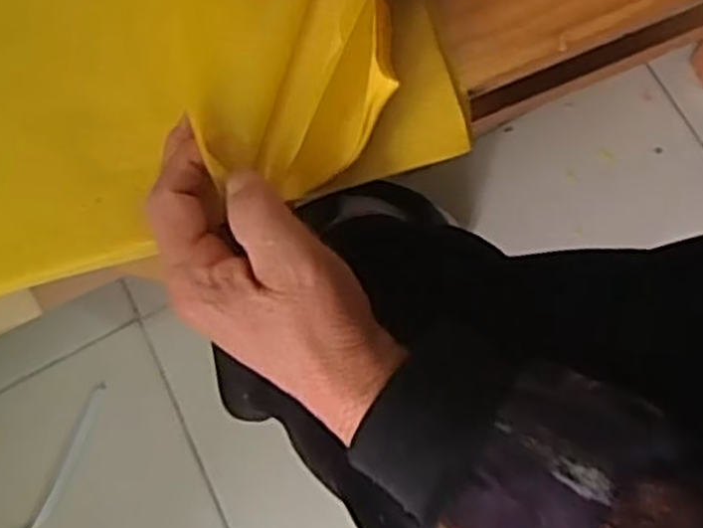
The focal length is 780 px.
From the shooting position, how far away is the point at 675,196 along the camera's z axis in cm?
77.9

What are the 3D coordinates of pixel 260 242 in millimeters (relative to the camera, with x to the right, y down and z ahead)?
(-33, -11, 300)

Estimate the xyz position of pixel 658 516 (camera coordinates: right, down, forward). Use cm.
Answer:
(10.7, 8.4, 28.4)

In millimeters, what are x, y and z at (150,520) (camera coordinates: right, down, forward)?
(-191, 238, 832)

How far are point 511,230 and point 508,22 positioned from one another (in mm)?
472

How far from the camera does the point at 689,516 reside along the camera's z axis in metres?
0.283

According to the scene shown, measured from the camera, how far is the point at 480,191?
2.667ft

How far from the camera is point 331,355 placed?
0.310 m

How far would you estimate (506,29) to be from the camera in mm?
350

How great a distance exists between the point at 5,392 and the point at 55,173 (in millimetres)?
554

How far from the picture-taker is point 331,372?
1.026ft

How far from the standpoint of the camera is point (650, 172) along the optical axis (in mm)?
786

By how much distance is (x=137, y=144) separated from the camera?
35.4 cm

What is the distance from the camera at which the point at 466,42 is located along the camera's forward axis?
0.350 m

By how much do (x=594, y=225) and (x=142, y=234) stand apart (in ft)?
1.852
